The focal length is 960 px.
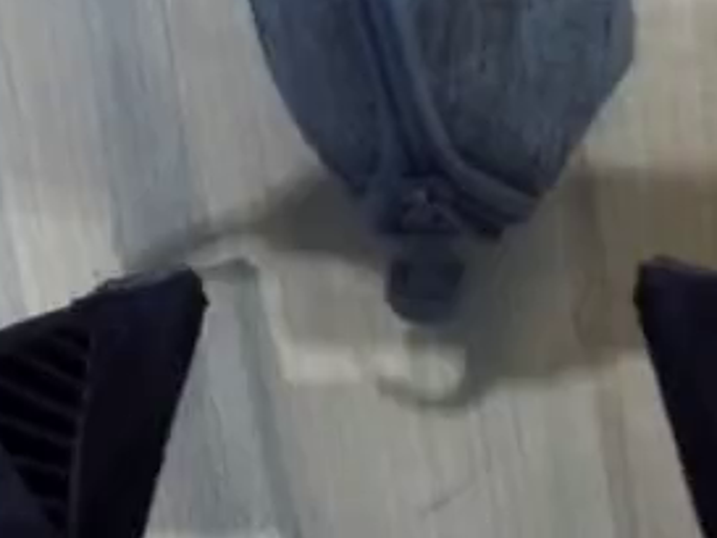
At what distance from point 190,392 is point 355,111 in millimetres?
112

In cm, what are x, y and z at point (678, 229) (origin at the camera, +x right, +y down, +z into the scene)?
(8.0, -1.0, 23.6)

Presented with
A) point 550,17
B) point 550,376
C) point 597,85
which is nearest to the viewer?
point 550,17

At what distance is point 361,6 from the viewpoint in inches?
6.03

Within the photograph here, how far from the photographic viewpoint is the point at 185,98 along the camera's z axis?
24.6cm

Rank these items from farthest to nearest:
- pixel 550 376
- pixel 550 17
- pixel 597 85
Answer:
pixel 550 376 > pixel 597 85 > pixel 550 17

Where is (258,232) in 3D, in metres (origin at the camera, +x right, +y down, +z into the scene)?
(-0.025, -0.010, 0.250)

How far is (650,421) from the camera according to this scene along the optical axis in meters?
0.25

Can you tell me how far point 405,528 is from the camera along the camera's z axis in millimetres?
259

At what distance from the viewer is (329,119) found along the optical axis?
185 mm

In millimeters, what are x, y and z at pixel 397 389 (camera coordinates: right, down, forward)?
(11, 31, 253)

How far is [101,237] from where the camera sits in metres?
0.26

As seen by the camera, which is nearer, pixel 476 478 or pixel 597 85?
pixel 597 85

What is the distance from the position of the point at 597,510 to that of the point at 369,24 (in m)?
0.15

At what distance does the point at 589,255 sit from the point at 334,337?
0.07 meters

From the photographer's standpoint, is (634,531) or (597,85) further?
(634,531)

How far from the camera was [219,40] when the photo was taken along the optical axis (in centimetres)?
24.2

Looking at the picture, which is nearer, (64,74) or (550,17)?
(550,17)

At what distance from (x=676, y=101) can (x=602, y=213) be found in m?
0.03

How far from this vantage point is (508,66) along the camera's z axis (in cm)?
17.0

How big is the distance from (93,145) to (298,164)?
5.3cm

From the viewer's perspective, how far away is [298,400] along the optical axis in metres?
0.26

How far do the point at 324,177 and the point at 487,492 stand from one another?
0.306ft
